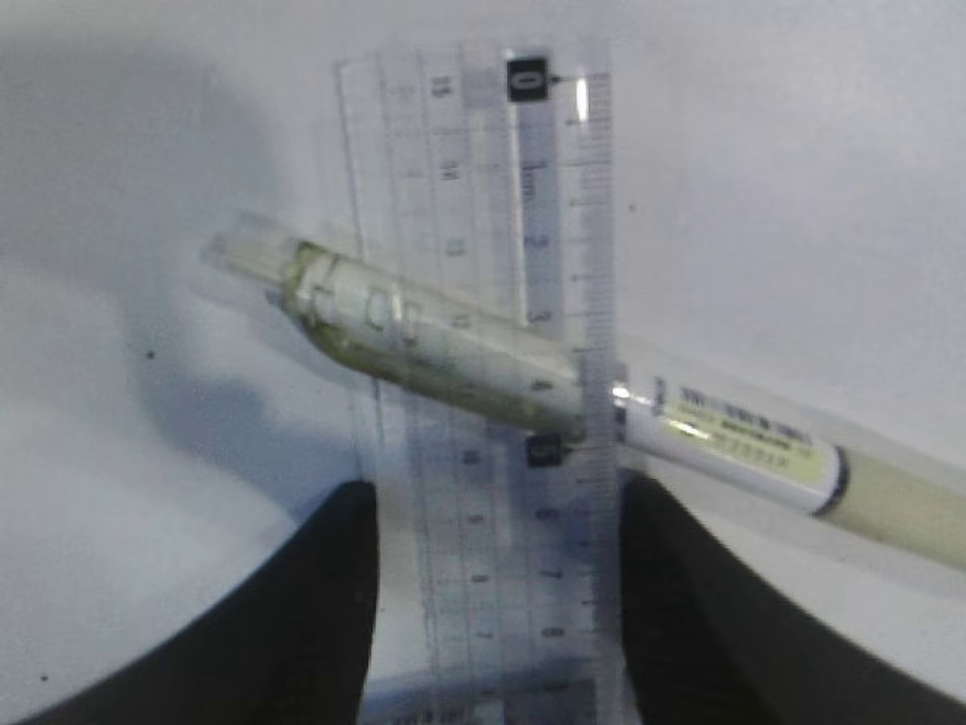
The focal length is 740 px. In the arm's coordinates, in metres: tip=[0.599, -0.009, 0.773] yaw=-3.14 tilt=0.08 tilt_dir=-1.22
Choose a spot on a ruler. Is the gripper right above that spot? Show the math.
Ruler: pixel (477, 142)
Where the gripper would land: (498, 530)
Gap right in the image ≈ -0.003 m
Gap up in the image ≈ 0.061 m
Image right, in the arm's axes = (cos(yaw), sin(yaw)) = (cos(-3.14), sin(-3.14)) = (-1.000, -0.002)
Image up, in the arm's axes = (-sin(yaw), cos(yaw)) = (0.002, -1.000)
Move = gap right × image right + gap up × image up = -0.003 × (-1.000, -0.002) + 0.061 × (0.002, -1.000) = (0.003, -0.061) m
New position = tip + move = (0.599, -0.009) + (0.003, -0.061) = (0.602, -0.070) m
Distance to move = √(0.003² + (-0.061)²) = 0.061 m
Lined up (within 0.02 m)? 0.061 ≥ 0.02, so no
